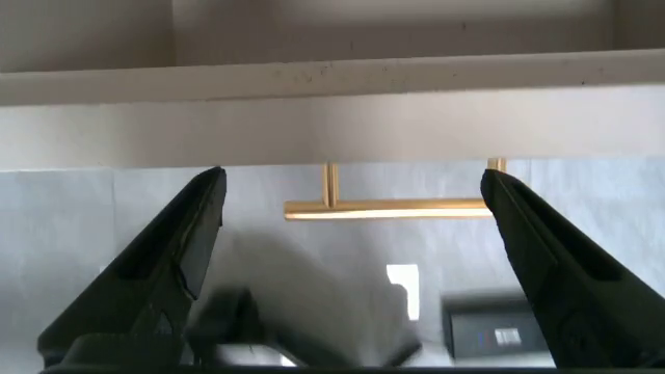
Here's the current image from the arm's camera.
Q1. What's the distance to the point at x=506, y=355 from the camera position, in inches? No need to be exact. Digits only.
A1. 26

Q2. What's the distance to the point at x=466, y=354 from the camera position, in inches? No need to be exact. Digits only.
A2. 26

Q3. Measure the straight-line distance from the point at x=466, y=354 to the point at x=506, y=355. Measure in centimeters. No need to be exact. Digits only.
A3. 8

